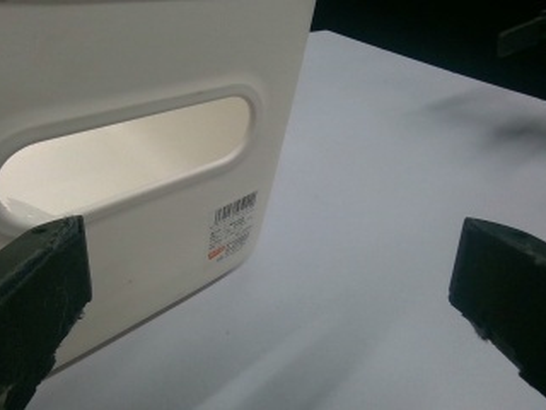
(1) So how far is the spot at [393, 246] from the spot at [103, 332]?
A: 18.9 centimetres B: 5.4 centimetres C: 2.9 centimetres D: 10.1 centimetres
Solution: A: 18.9 centimetres
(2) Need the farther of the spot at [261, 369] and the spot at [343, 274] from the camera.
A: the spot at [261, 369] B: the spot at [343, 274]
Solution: B: the spot at [343, 274]
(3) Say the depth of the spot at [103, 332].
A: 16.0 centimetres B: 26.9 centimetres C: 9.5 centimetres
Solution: A: 16.0 centimetres
